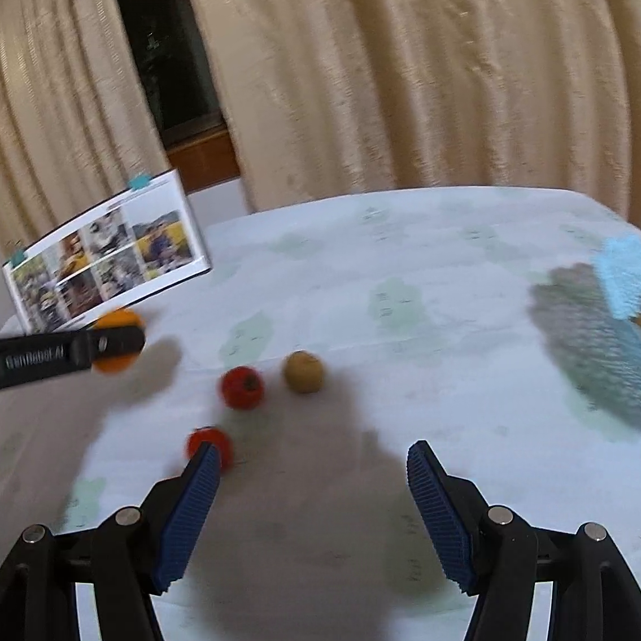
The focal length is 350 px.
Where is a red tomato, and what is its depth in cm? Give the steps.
Pixel: (240, 385)
Edge pixels: (219, 388), (264, 388)
Size in the image = 264 - 219 = 45 px
Real size ~ 2.8 cm
Distance from the camera = focal length * real size / size in the image = 350 * 2.8 / 45 = 21.8 cm
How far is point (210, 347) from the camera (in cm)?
28.7
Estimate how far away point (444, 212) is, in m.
0.40
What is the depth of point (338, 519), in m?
0.15
